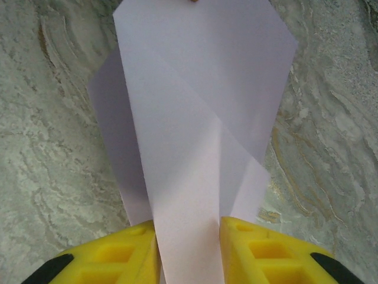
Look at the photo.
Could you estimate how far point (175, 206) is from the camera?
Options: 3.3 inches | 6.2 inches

3.3 inches

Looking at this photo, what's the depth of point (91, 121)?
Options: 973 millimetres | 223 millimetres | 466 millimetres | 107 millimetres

107 millimetres

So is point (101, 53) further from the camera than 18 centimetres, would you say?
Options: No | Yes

No

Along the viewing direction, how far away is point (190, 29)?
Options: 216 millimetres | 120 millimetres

120 millimetres

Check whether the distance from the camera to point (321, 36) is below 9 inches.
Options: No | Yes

Yes

